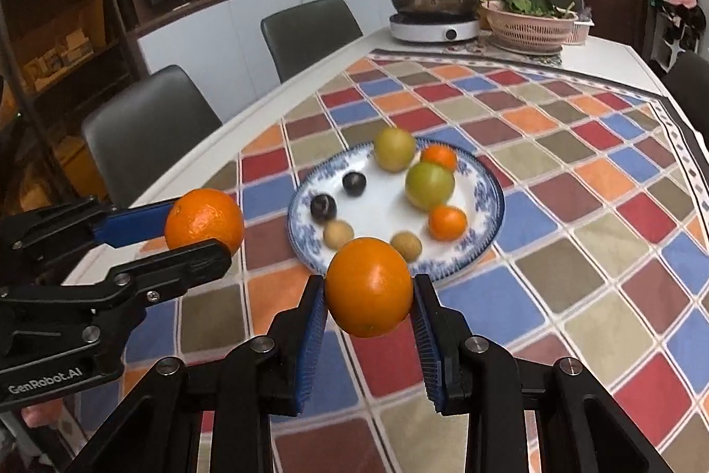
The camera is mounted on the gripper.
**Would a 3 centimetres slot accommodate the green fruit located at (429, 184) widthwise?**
No.

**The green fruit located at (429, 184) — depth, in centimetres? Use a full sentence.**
In camera coordinates, the green fruit located at (429, 184) has a depth of 28.9 centimetres.

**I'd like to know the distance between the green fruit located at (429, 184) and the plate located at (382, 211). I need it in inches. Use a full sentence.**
The green fruit located at (429, 184) and the plate located at (382, 211) sit about 2.3 inches from each other.

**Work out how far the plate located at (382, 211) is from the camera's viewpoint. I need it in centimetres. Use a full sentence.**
The plate located at (382, 211) is at a depth of 32.2 centimetres.

